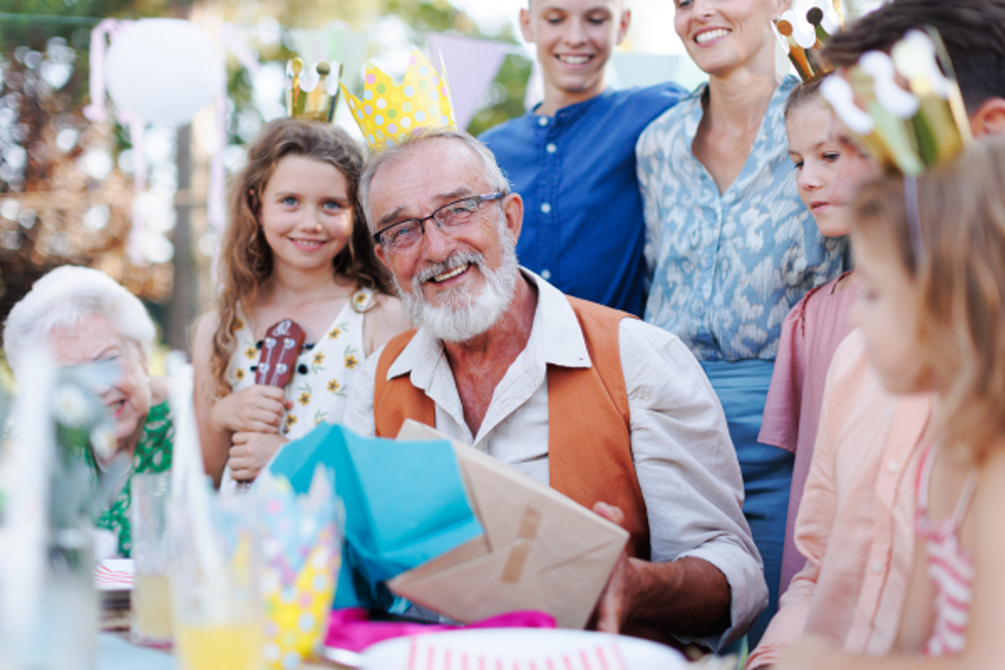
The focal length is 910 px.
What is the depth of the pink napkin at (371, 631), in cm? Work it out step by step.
Endpoints: (328, 625), (555, 625)
Physical size ≈ 34.1 cm
Size in pixels = 555 − 328 = 227 px
Distance from the camera = focal length × physical size / size in pixels = 910 × 34.1 / 227 = 136.7 cm
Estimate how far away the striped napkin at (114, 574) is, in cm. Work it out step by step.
Endpoints: (95, 574), (134, 574)
Physical size ≈ 8.2 cm
Size in pixels = 134 − 95 = 39 px
Distance from the camera = focal length × physical size / size in pixels = 910 × 8.2 / 39 = 191.3 cm
